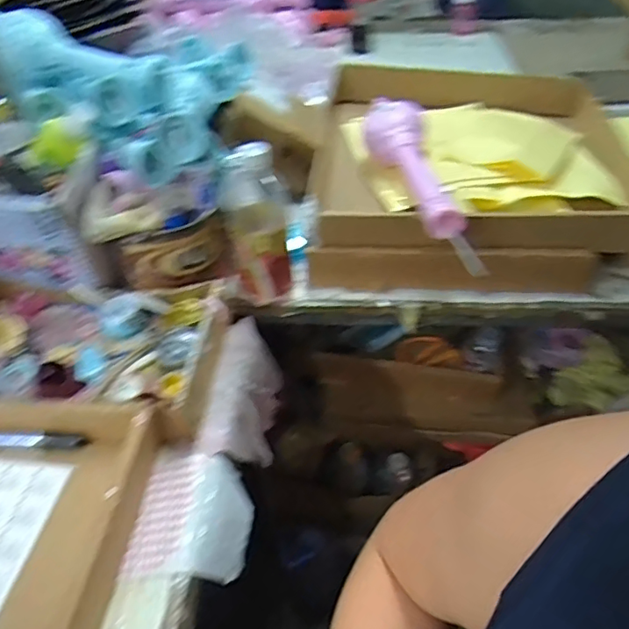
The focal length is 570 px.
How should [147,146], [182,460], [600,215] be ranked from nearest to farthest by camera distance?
[182,460] → [147,146] → [600,215]

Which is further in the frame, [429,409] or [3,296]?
[429,409]

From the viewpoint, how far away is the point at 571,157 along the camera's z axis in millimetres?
853

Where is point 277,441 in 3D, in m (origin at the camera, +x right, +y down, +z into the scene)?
(-0.062, 0.213, 0.954)

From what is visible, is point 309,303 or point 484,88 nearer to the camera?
point 309,303

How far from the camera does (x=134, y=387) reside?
0.601 meters

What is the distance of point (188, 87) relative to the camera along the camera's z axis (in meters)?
0.692

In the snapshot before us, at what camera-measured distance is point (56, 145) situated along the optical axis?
0.602 m

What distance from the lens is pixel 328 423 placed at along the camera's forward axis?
95.5 centimetres

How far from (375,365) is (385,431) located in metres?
0.116

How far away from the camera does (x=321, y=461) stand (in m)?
1.021

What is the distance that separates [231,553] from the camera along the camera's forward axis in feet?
1.660

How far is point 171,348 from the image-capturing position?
2.069 ft

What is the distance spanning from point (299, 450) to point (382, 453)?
0.171 m

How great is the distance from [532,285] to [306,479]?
1.652ft

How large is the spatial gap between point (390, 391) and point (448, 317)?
0.249 meters

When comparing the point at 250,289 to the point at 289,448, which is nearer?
the point at 250,289

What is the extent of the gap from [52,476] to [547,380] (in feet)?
2.939

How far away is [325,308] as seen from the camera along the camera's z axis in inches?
27.91

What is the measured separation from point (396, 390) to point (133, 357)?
17.95 inches

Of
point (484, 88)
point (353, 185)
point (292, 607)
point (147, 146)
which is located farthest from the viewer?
point (292, 607)

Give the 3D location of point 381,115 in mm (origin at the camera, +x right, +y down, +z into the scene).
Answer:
(91, -272, 785)

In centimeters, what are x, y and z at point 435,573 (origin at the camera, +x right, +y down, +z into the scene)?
(6.0, 12.8, 28.1)
